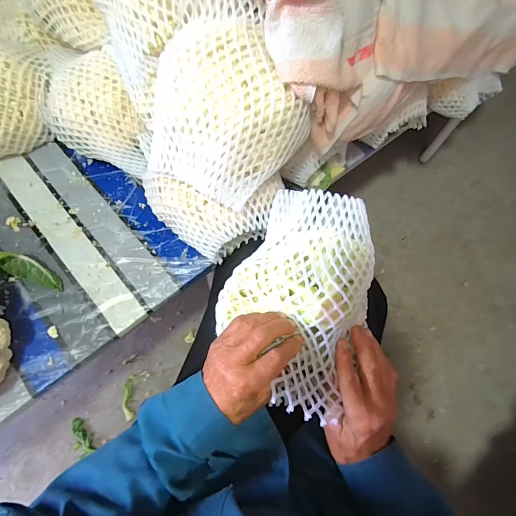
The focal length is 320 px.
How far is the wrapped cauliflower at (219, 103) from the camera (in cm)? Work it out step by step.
Edge pixels: (236, 19), (236, 210)
True size ~ 22.3 cm
Size in the image = 210 - 19 = 191 px
Distance = focal length * true size / size in the image = 320 * 22.3 / 191 = 37.4 cm
